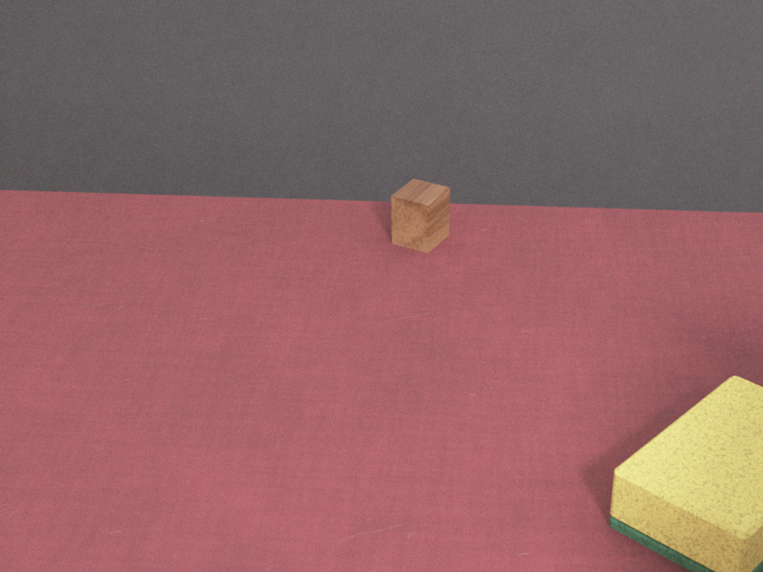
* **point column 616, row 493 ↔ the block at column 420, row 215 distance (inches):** 11.1
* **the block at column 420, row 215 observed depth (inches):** 32.2
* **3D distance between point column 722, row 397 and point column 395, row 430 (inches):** 6.4
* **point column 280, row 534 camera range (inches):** 23.6
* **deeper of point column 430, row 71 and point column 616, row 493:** point column 430, row 71
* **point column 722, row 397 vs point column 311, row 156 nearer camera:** point column 722, row 397
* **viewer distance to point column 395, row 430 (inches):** 26.3
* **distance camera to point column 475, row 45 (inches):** 43.0
